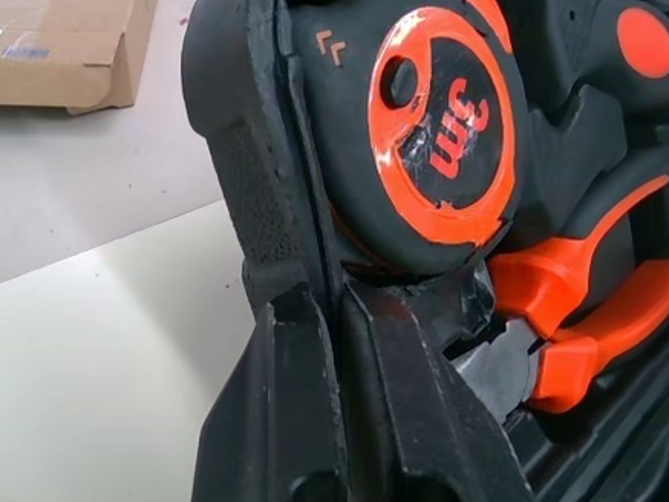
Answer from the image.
Prompt: What's the depth of the surface at (561, 417) in this frame in millimetres?
Response: approximately 143 mm

Prompt: Any idea how far the surface at (115, 250) is from the tape measure at (441, 135) in millimetres?
Response: approximately 135 mm

Prompt: The surface at (562, 103): how much farther than the tape measure at (441, 135) in millimetres?
Response: approximately 31 mm

